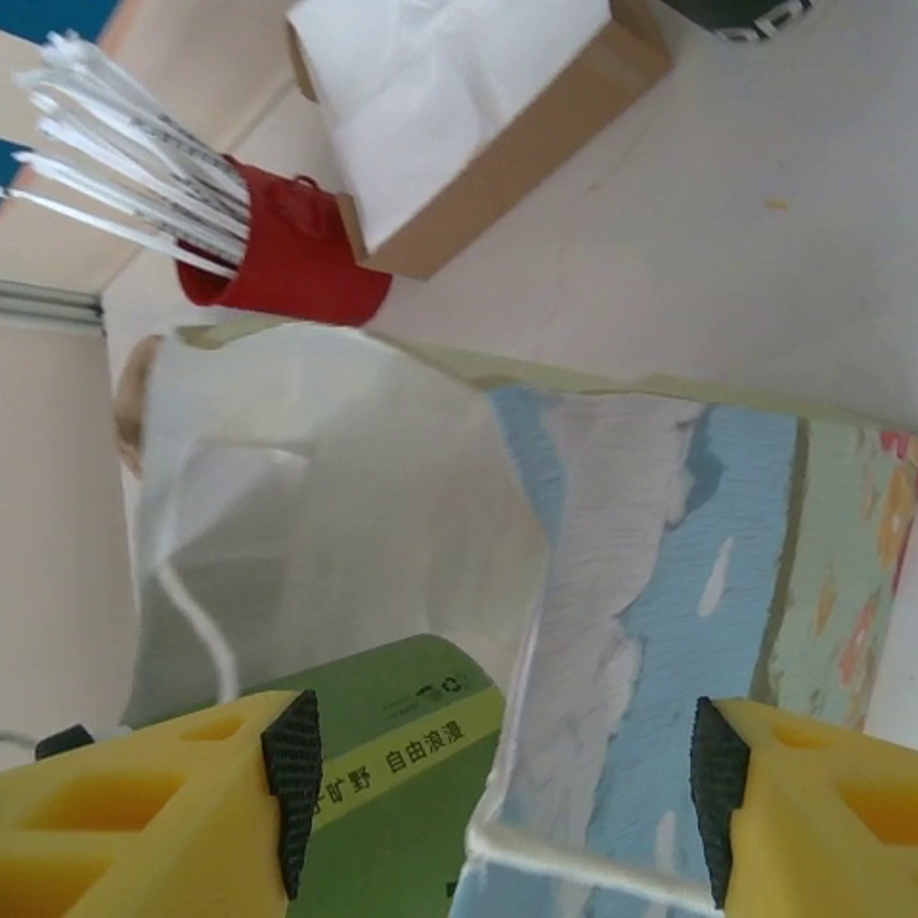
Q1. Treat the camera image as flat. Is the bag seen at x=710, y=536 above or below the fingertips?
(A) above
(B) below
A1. (A)

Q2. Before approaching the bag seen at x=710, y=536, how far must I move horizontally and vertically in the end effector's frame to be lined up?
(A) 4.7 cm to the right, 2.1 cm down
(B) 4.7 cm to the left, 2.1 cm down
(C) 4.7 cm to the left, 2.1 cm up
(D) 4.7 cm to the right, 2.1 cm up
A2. (A)

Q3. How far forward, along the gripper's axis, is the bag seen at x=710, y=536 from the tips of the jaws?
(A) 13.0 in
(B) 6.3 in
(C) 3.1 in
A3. (C)

